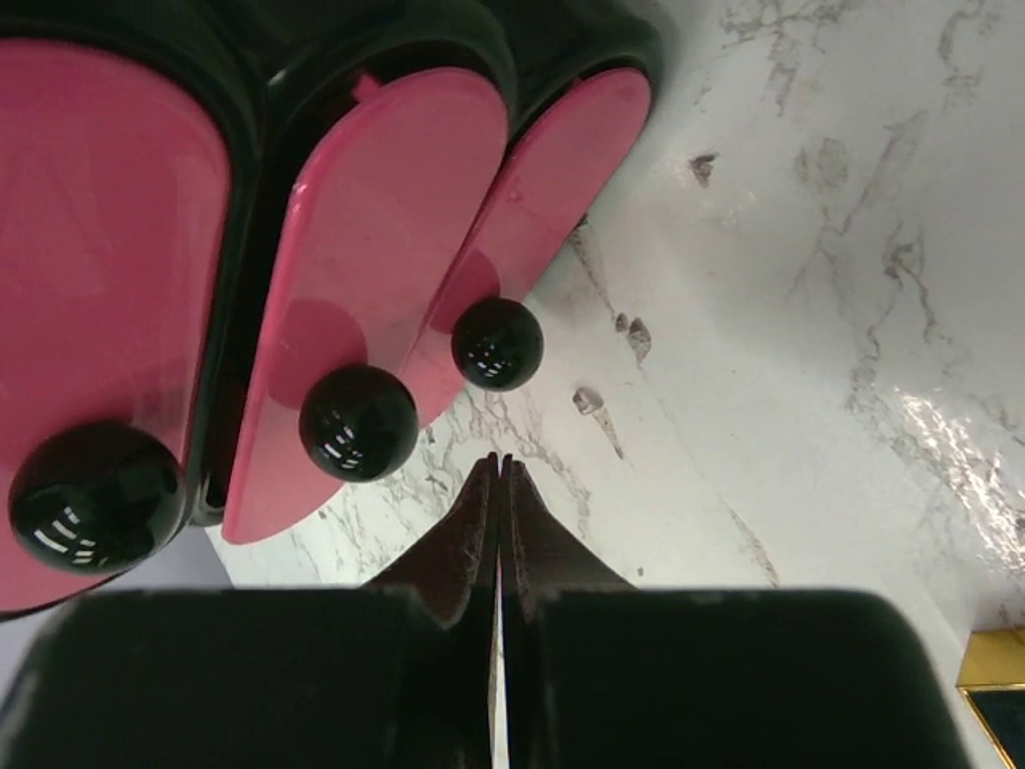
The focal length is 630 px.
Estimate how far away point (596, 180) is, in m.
0.183
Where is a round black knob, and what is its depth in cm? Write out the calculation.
Position in the image: (98, 495)
Edge pixels: (68, 431), (124, 567)
Apparent size = √((124 - 68)² + (567 - 431)²) = 147 px
Real size ≈ 3.0 cm
Depth = focal length × real size / apparent size = 630 × 3.0 / 147 = 12.9 cm
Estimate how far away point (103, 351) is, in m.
0.113
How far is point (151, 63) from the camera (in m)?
0.077
